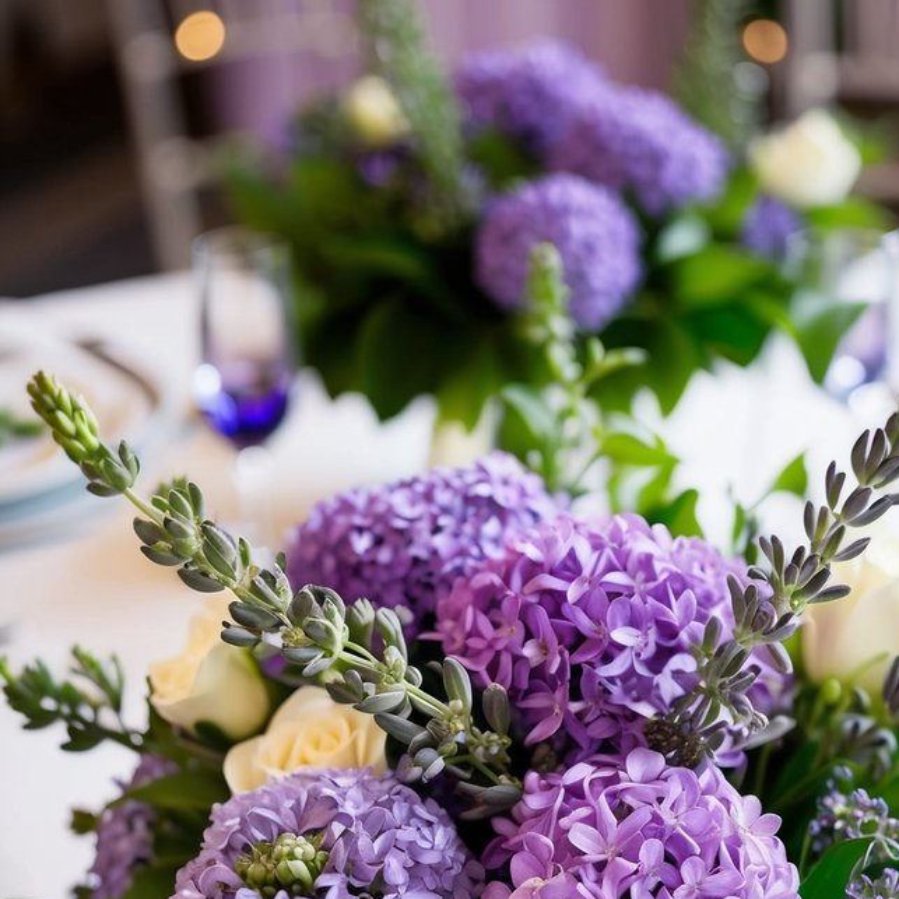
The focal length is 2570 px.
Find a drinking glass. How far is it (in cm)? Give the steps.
Position in the image: (245, 353)
Endpoints: (238, 227), (259, 533)
Size in pixels = sqrt((259 - 238)^2 + (533 - 227)^2) = 307 px
Actual size: about 16.1 cm
Depth = focal length * actual size / size in pixels = 2570 * 16.1 / 307 = 134.8 cm
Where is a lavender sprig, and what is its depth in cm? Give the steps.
Position in the image: (301, 618)
Endpoints: (30, 400), (519, 792)
Size in pixels = sqrt((519 - 30)^2 + (792 - 400)^2) = 627 px
Actual size: about 19.7 cm
Depth = focal length * actual size / size in pixels = 2570 * 19.7 / 627 = 80.7 cm
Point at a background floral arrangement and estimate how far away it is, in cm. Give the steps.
Position in the image: (522, 181)
Endpoints: (231, 186), (880, 221)
Size in pixels = sqrt((880 - 231)^2 + (221 - 186)^2) = 650 px
Actual size: about 36.6 cm
Depth = focal length * actual size / size in pixels = 2570 * 36.6 / 650 = 144.7 cm
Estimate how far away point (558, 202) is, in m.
1.35
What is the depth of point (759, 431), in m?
1.50
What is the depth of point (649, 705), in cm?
85.1
